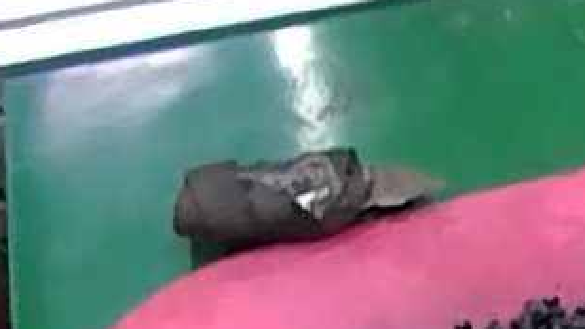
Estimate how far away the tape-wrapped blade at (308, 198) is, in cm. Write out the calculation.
Opposite edges: (172, 212), (444, 182)
True size ≈ 7.5 cm
Size in the image = √((444 - 172)² + (212 - 182)²) = 274 px
Focal length ≈ 1230 px
Depth = focal length · true size / size in the image = 1230 · 7.5 / 274 = 33.7 cm
